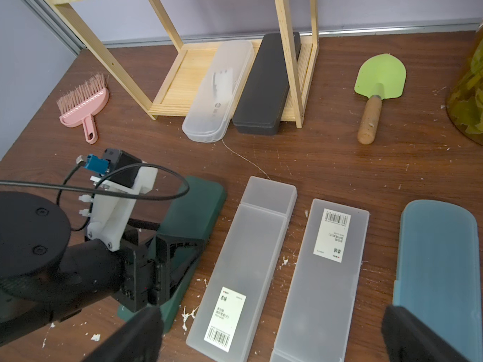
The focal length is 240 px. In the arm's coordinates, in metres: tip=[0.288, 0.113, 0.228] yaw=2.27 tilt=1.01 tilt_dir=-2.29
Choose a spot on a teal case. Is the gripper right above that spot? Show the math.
Teal case: pixel (438, 288)
Where the gripper would land: (306, 330)
Gap right in the image ≈ 0.139 m
Gap up in the image ≈ 0.036 m
Image right, in the arm's axes = (cos(yaw), sin(yaw)) = (cos(2.27), sin(2.27)) = (-0.644, 0.765)
Image up, in the arm's axes = (-sin(yaw), cos(yaw)) = (-0.765, -0.644)
Move = gap right · image right + gap up · image up = 0.139 · (-0.644, 0.765) + 0.036 · (-0.765, -0.644) = (-0.117, 0.083) m
New position = tip + move = (0.288, 0.113) + (-0.117, 0.083) = (0.171, 0.196) m
Length of the move = √((-0.117)² + 0.083²) = 0.143 m
Lined up (within 0.02 m)? 0.143 ≥ 0.02, so no
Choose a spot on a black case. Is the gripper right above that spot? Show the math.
Black case: pixel (258, 114)
Where the gripper would land: (306, 330)
Gap right in the image ≈ -0.048 m
Gap up in the image ≈ 0.275 m
Image right, in the arm's axes = (cos(yaw), sin(yaw)) = (cos(2.27), sin(2.27)) = (-0.644, 0.765)
Image up, in the arm's axes = (-sin(yaw), cos(yaw)) = (-0.765, -0.644)
Move = gap right · image right + gap up · image up = -0.048 · (-0.644, 0.765) + 0.275 · (-0.765, -0.644) = (-0.179, -0.214) m
New position = tip + move = (0.288, 0.113) + (-0.179, -0.214) = (0.109, -0.101) m
Length of the move = √((-0.179)² + (-0.214)²) = 0.279 m
Lined up (within 0.02 m)? 0.279 ≥ 0.02, so no
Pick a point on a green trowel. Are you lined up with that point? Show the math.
Green trowel: pixel (381, 77)
Where the gripper would land: (306, 330)
Gap right in the image ≈ 0.152 m
Gap up in the image ≈ 0.342 m
Image right, in the arm's axes = (cos(yaw), sin(yaw)) = (cos(2.27), sin(2.27)) = (-0.644, 0.765)
Image up, in the arm's axes = (-sin(yaw), cos(yaw)) = (-0.765, -0.644)
Move = gap right · image right + gap up · image up = 0.152 · (-0.644, 0.765) + 0.342 · (-0.765, -0.644) = (-0.360, -0.104) m
New position = tip + move = (0.288, 0.113) + (-0.360, -0.104) = (-0.072, 0.009) m
Length of the move = √((-0.360)² + (-0.104)²) = 0.375 m
Lined up (within 0.02 m)? 0.375 ≥ 0.02, so no
